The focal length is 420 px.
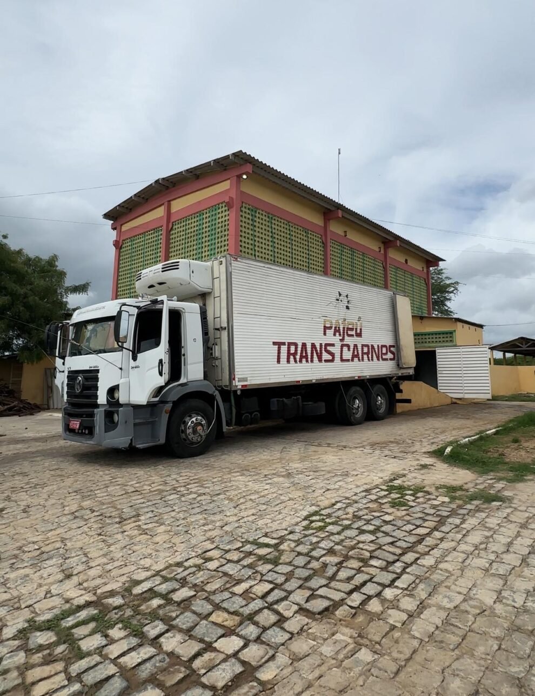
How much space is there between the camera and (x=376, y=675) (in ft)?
6.79

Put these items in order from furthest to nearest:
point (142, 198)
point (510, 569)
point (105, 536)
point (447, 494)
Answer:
point (142, 198) > point (447, 494) > point (105, 536) > point (510, 569)

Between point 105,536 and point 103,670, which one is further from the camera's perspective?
point 105,536

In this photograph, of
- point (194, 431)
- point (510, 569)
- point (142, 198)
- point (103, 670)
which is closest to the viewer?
point (103, 670)

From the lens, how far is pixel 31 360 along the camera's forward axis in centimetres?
1761

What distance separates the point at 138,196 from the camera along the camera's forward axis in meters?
15.3

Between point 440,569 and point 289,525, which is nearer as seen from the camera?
point 440,569

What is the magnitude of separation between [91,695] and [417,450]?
6.89 m

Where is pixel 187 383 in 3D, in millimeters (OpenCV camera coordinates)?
(-1404, 628, 7465)

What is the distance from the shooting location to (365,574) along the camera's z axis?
10.1 ft

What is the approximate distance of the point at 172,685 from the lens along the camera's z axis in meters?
2.02

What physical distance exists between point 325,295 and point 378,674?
8.86 meters

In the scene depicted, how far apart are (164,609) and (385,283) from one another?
59.2ft

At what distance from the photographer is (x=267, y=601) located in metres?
2.74

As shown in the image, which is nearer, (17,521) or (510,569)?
(510,569)

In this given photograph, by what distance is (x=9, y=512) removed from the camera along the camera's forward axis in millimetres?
4633

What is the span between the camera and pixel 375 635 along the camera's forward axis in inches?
93.7

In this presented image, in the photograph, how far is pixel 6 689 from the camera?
2.02 meters

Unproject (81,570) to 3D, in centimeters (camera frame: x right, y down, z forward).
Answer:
(-142, 170, 323)

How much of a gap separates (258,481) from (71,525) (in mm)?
2393

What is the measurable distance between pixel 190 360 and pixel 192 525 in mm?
3834

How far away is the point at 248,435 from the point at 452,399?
1170 centimetres

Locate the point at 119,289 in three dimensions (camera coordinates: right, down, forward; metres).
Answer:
(-5.82, -2.32, 16.69)
